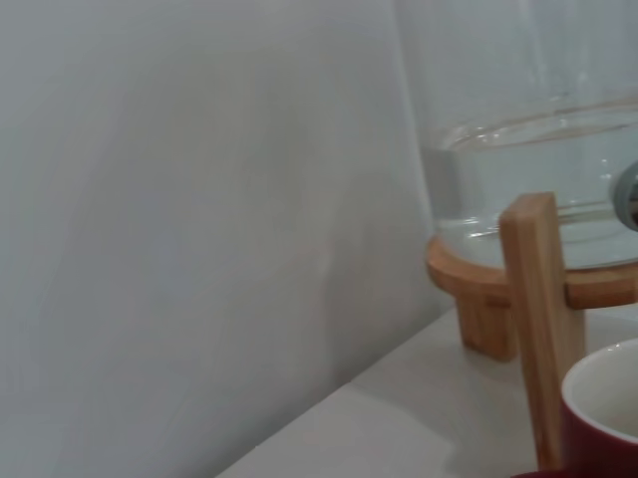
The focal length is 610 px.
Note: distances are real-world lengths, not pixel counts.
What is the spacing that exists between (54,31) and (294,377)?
251mm

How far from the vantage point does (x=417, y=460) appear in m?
0.330

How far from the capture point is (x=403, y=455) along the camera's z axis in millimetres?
336

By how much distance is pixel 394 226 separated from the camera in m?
0.465

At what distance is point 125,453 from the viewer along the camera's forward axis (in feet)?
1.086

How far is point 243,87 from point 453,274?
16.8cm

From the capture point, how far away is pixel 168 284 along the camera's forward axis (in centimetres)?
34.1

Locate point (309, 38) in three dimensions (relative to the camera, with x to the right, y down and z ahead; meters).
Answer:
(-0.002, -0.132, 0.395)

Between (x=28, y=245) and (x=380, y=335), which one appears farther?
(x=380, y=335)

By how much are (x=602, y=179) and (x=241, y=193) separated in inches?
7.83

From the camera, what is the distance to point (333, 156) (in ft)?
1.370

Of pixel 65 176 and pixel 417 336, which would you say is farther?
pixel 417 336

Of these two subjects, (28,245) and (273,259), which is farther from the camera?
(273,259)

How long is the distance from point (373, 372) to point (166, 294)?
0.166 metres

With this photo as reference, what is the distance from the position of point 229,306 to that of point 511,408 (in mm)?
177

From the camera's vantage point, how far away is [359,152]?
43.4 centimetres

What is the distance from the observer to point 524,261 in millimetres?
237

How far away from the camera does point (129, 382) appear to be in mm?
329

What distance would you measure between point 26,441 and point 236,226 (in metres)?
0.158

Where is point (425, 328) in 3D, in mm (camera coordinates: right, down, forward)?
(89, 68, 478)

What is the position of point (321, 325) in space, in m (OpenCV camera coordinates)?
(0.006, 0.058, 0.422)
